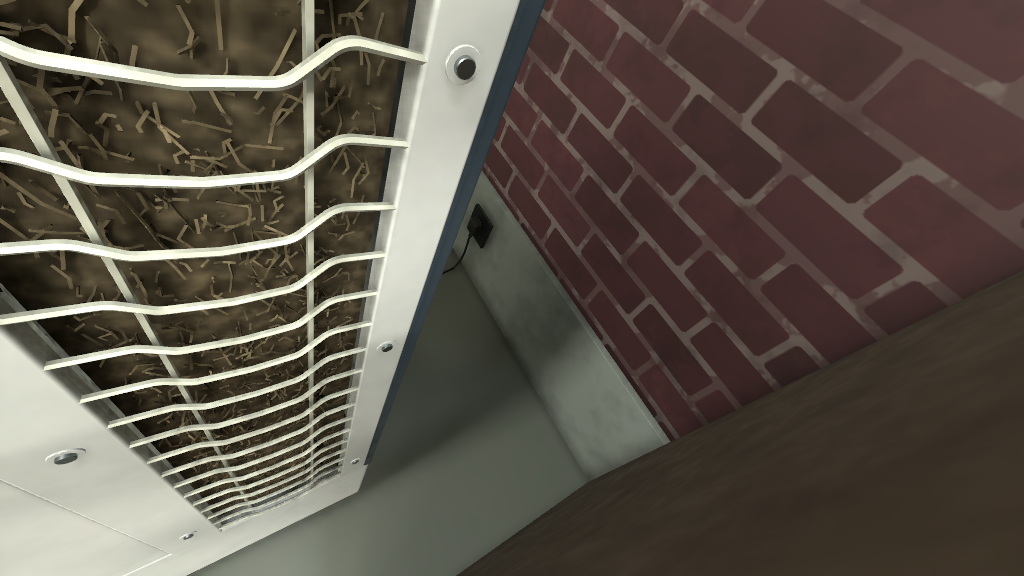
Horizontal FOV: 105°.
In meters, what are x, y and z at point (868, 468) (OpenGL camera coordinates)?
(0.156, -0.079, -0.172)

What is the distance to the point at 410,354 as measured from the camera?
0.32 meters

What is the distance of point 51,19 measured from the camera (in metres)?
0.10

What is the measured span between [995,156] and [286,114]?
56.5cm

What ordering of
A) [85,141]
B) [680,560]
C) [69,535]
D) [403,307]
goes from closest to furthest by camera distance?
[85,141]
[680,560]
[403,307]
[69,535]

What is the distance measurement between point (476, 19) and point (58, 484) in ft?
1.07

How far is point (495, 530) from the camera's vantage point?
76.3 cm

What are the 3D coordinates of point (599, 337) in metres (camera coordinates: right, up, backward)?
(0.178, -0.100, -0.797)

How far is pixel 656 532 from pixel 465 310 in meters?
0.83

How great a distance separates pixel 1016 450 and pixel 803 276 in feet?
1.40

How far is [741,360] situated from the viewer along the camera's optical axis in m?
0.58

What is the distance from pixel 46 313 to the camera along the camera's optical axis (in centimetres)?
13.7

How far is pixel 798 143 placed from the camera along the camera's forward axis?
1.543 ft

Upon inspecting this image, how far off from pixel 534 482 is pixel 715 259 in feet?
1.94

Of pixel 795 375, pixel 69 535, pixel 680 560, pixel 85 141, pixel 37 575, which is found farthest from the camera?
pixel 795 375

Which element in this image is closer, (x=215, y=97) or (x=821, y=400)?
(x=215, y=97)

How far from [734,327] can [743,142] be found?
257 mm

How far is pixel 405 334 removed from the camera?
0.941 feet

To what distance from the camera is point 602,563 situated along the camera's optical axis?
26.8 centimetres

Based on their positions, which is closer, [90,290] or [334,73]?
[334,73]

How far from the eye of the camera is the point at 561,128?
30.09 inches

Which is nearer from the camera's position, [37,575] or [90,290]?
[90,290]

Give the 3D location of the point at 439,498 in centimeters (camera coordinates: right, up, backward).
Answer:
(-14.0, -40.8, -76.1)
